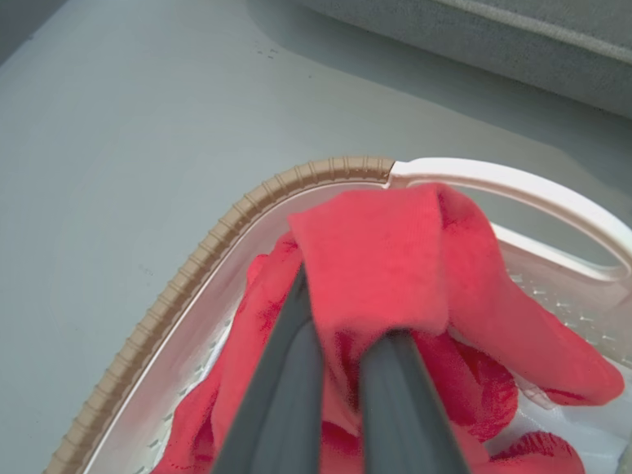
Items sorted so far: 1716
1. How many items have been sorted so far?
1716 items
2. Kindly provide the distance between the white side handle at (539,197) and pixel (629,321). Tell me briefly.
78 mm
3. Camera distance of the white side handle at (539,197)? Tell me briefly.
I'd estimate 147 mm.
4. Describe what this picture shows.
A gripper is holding a piece of red cloth over a white basket with a tan rim, which has more red cloth in it and sits on a plain grey surface.
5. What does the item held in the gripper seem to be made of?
It seems to be made of soft fabric.
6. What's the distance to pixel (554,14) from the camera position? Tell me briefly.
Maybe 227 mm.
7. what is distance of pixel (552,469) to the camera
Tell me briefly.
I'd say 161 mm.
